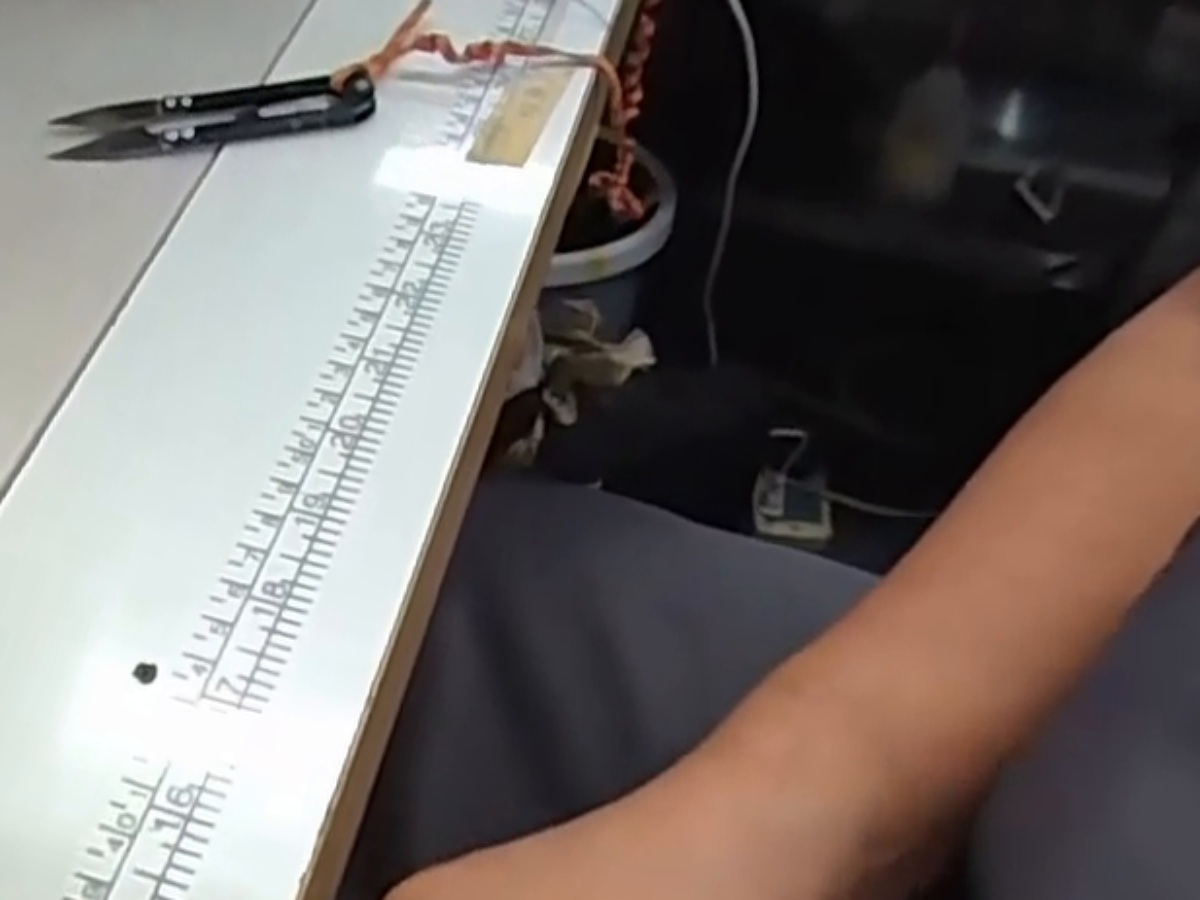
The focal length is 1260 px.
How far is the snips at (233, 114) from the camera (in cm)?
40.6
